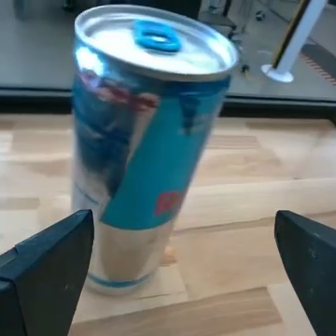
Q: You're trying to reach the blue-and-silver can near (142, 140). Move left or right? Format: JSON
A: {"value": "left"}
